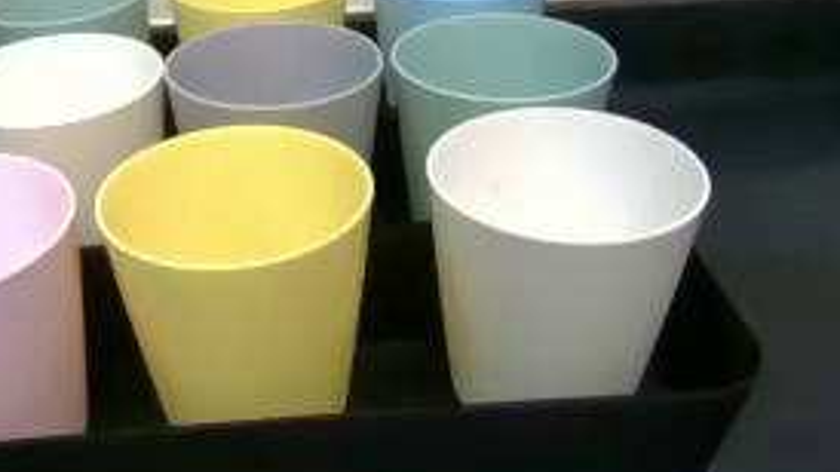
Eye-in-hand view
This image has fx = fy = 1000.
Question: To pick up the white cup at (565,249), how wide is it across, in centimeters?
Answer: around 6.5 centimeters

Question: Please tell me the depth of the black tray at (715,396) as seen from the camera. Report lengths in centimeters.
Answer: around 25.6 centimeters

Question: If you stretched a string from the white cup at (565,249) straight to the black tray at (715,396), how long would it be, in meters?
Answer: around 0.059 meters

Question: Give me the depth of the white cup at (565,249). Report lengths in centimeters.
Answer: around 24.1 centimeters

